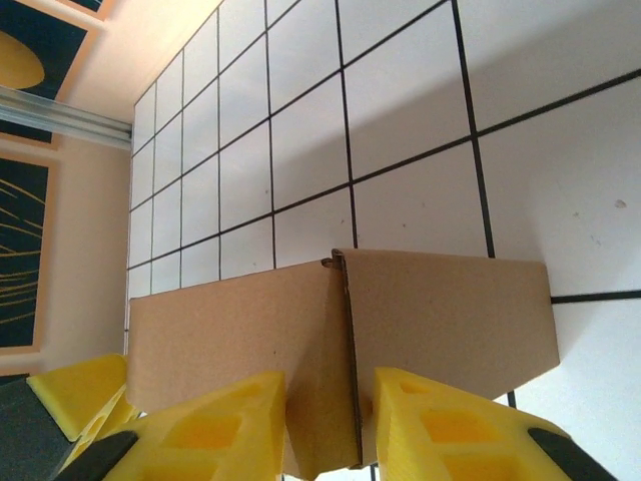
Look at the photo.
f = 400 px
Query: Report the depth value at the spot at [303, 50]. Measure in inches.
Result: 14.4
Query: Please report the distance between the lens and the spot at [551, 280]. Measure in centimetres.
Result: 20.0
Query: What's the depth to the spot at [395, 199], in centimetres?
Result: 27.5
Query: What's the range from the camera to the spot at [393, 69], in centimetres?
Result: 28.6
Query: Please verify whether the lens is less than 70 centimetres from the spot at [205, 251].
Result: yep
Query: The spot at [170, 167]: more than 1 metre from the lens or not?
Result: nope
